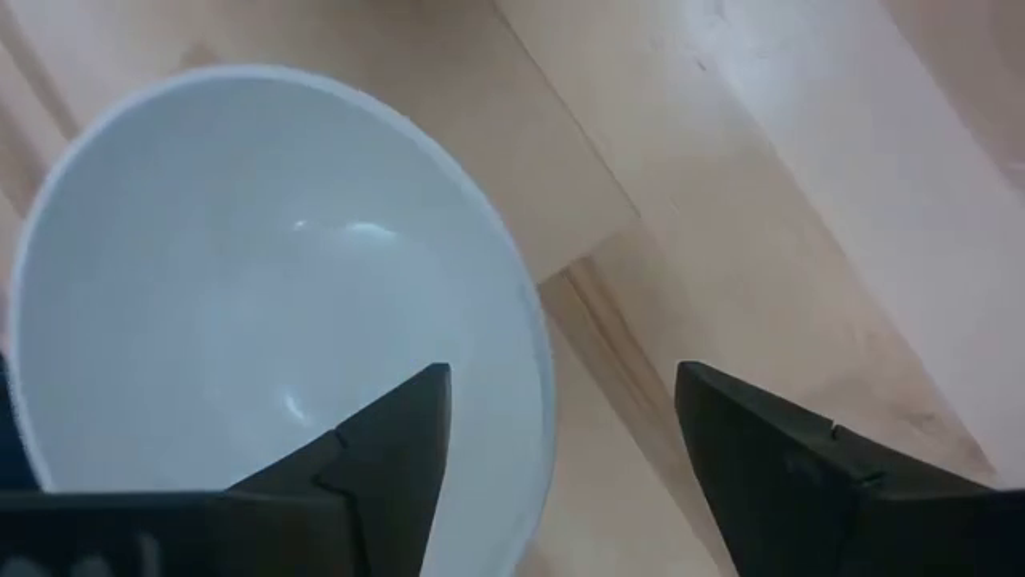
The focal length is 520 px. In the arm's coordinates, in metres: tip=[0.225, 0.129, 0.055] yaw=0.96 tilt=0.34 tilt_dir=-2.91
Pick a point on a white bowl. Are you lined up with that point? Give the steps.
White bowl: at (329, 266)
Going straight down, the gripper lands at: (599, 318)
Error right in the image ≈ -0.074 m
Error up in the image ≈ 0.019 m
Image right, in the arm's axes = (cos(yaw), sin(yaw)) = (cos(0.96), sin(0.96)) = (0.574, 0.819)
Image up, in the arm's axes = (-sin(yaw), cos(yaw)) = (-0.819, 0.574)
Move = error right * image right + error up * image up = -0.074 * (0.574, 0.819) + 0.019 * (-0.819, 0.574) = (-0.058, -0.050) m
New position = tip + move = (0.225, 0.129) + (-0.058, -0.050) = (0.167, 0.079) m
Length of the move = sqrt((-0.058)^2 + (-0.050)^2) = 0.077 m
Lined up (within 0.02 m)? 0.077 >= 0.02, so no
